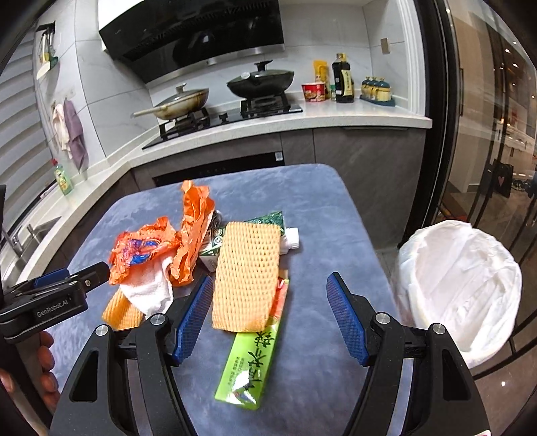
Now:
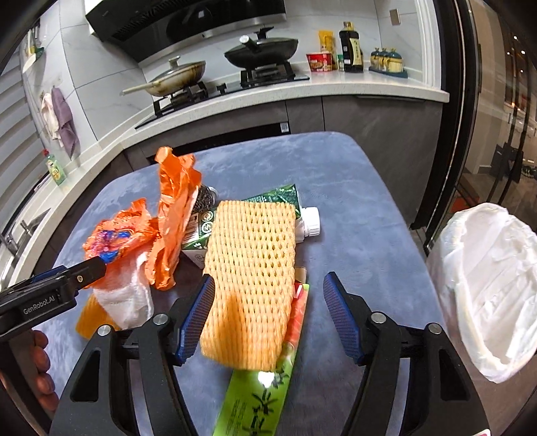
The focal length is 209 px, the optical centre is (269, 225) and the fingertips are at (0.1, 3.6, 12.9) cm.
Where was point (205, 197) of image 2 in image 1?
[214, 218]
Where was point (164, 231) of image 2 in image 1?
[189, 241]
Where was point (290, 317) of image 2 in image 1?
[275, 300]
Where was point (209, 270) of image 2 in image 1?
[220, 268]
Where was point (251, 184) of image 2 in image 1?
[249, 208]
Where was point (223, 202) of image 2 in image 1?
[230, 222]
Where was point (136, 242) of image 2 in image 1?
[164, 248]
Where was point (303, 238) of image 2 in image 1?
[287, 250]
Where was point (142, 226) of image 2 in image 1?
[169, 237]
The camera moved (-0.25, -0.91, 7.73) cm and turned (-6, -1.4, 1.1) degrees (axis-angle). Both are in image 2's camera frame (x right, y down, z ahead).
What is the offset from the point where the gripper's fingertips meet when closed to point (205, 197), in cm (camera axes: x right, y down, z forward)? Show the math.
Same point in image 1: (214, 218)
Lens distortion: small
With the camera's turn undone = (214, 218) rotated by (6, 1.4, -1.1) degrees = (219, 197)
Parallax in x = 219 - 205 = 14 px
Pixels from centre = 219 - 269 = -50 px
Depth = (focal length × move right - pixels from centre × move ahead) / parallax = (209 × (-0.25) - (-50) × 7.73) / 14 = (-52.25 - (-386.5)) / 14 = 334.25 / 14 = 23.9 cm
Right of the camera ≈ -7.6 cm
Down from the camera ≈ -3.4 cm
From the fingertips = (right, down, depth) - fingertips = (-7.6, -3.4, 23.9) - (0.1, 3.6, 12.9) = (-7.7, -7.0, 11.0) cm
Between the fingers? no
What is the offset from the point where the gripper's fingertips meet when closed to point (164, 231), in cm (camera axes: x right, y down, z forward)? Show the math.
Same point in image 1: (189, 241)
Lens distortion: too large to triangulate
Depth ≈ 16.2 cm
Right of the camera ≈ -8.9 cm
Down from the camera ≈ 0.5 cm
From the fingertips = (right, down, depth) - fingertips = (-8.9, 0.5, 16.2) - (0.1, 3.6, 12.9) = (-9.0, -3.1, 3.3) cm
Between the fingers? no
